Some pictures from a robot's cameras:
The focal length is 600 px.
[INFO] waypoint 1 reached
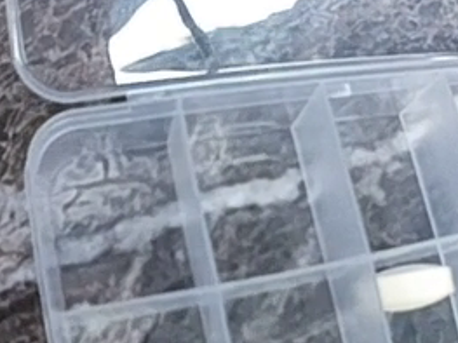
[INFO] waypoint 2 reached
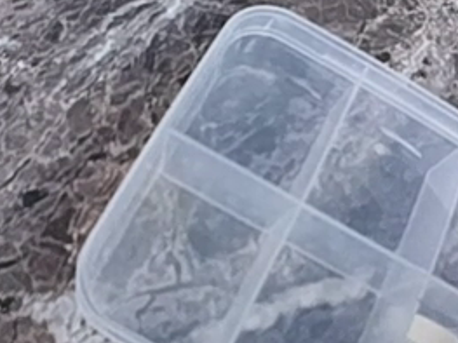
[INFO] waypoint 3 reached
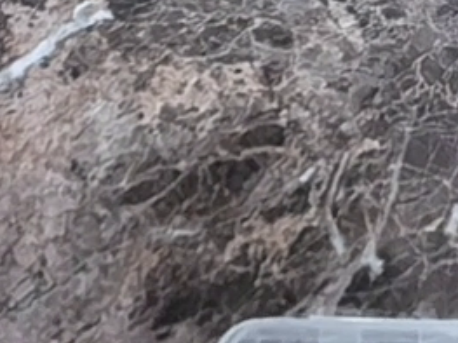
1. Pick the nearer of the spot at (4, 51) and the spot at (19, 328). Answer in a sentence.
The spot at (19, 328) is closer to the camera.
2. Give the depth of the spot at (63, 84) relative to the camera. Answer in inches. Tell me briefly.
Maybe 5.3 inches.
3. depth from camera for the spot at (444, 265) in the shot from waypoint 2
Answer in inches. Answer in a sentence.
The camera is 4.6 inches from the spot at (444, 265) in the shot from waypoint 2.
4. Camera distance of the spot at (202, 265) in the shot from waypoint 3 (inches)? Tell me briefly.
Maybe 4.9 inches.
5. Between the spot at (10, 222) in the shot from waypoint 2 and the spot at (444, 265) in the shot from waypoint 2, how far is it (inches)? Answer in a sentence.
They're about 3.4 inches apart.
